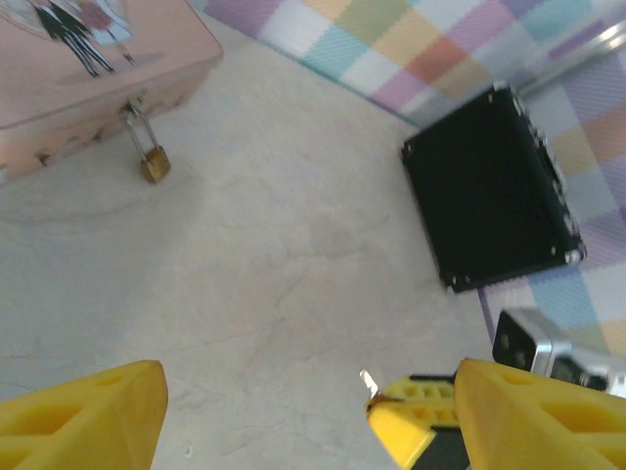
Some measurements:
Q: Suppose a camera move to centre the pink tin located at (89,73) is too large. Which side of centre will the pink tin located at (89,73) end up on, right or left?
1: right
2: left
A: 1
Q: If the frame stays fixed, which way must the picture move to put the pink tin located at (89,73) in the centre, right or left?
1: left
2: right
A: 2
